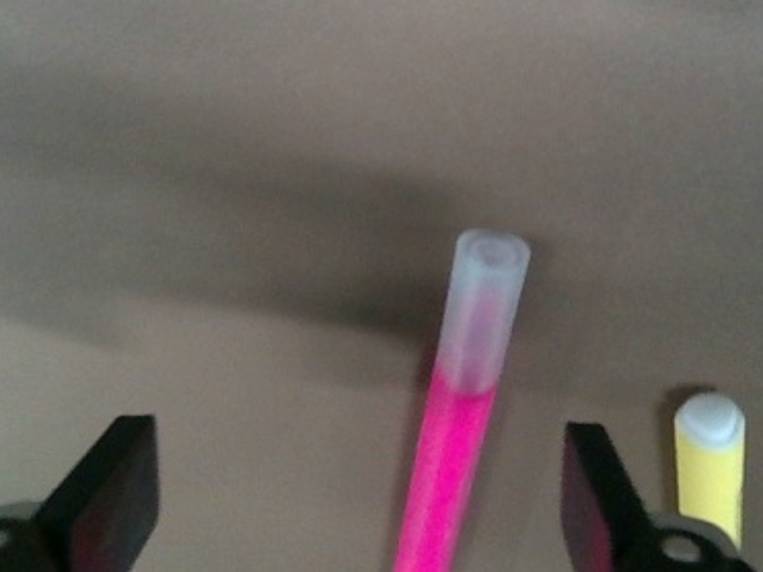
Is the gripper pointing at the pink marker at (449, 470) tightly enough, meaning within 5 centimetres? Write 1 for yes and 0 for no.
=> 1
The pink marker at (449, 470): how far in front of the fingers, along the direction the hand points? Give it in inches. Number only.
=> 1.2
